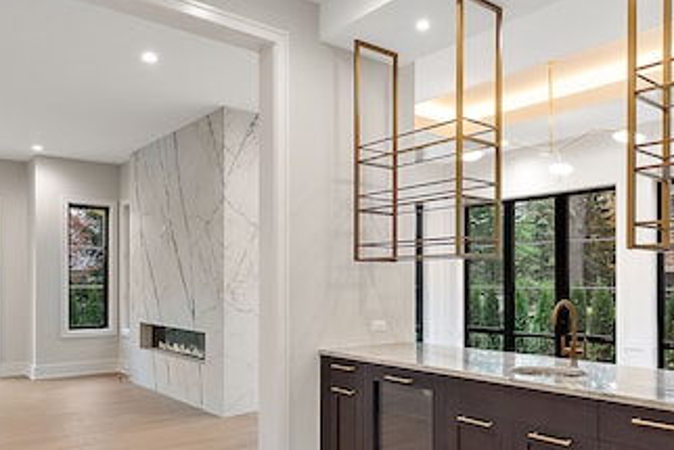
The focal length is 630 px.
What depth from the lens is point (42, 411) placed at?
6.07m

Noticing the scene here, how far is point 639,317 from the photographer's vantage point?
6.07 m

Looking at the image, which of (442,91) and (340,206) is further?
(442,91)

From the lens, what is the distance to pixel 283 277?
3.56 m

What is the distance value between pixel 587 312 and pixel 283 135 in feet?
14.8

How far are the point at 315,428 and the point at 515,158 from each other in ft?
15.3

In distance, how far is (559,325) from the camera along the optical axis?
2941mm

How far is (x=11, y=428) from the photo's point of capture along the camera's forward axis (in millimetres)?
5383

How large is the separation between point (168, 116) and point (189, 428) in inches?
120

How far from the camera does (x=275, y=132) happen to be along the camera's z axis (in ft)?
11.9

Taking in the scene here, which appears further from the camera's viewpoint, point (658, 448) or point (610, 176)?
point (610, 176)

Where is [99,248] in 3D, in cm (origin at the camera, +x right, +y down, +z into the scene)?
(-326, 34, 874)

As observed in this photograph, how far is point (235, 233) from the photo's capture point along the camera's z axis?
20.1 feet

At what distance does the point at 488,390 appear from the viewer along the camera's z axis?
2680 millimetres

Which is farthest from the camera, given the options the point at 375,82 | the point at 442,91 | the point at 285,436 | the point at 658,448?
the point at 442,91

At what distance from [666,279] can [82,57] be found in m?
5.45

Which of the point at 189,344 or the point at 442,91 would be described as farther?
the point at 189,344

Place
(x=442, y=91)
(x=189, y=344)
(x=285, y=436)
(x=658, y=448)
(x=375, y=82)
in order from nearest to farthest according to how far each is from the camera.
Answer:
(x=658, y=448)
(x=285, y=436)
(x=375, y=82)
(x=442, y=91)
(x=189, y=344)

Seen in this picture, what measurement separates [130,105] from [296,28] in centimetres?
286

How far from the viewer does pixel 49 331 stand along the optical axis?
8179 mm

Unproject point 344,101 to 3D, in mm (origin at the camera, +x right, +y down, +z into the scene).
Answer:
(48, -745, 3954)

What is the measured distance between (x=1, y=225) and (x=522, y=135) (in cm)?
659

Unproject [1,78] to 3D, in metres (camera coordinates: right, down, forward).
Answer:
(-2.68, -1.15, 5.22)
